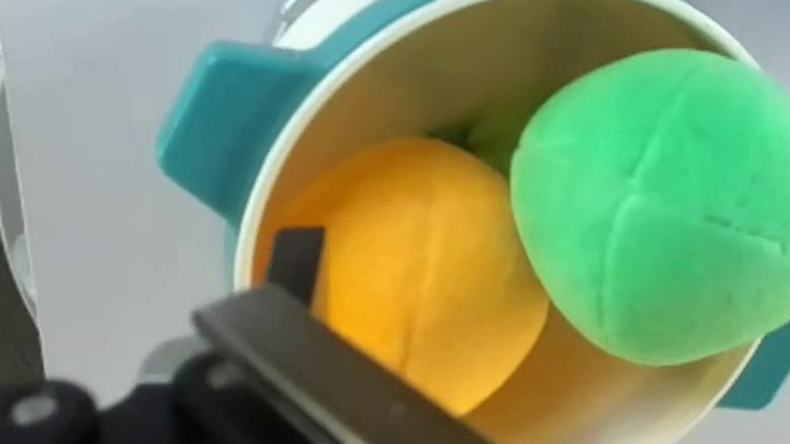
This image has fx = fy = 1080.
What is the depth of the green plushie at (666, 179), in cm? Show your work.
Actual span ≈ 5.8 cm
Opposite edges: (615, 62), (740, 344)
Apparent span = √((740 - 615)² + (344 - 62)²) = 308 px
Depth = focal length · actual span / apparent span = 1080 · 5.8 / 308 = 20.3 cm
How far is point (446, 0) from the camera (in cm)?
20.3
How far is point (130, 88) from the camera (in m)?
0.280
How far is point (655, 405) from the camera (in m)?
0.246
